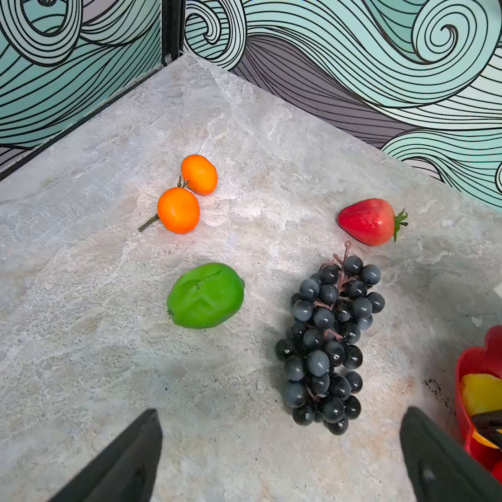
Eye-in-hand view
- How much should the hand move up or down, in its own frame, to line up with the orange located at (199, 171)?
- The gripper's vertical error to the orange located at (199, 171), expressed in its own frame, is 25 millimeters up.
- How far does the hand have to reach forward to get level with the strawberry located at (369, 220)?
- About 277 millimeters, forward only.
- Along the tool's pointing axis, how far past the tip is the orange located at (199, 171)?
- That'd be 256 millimeters.
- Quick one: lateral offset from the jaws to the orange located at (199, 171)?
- Best guess: 92 millimeters to the left.
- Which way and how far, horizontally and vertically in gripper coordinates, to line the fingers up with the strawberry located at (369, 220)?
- It's 112 millimeters to the right and 36 millimeters down in the gripper's frame.
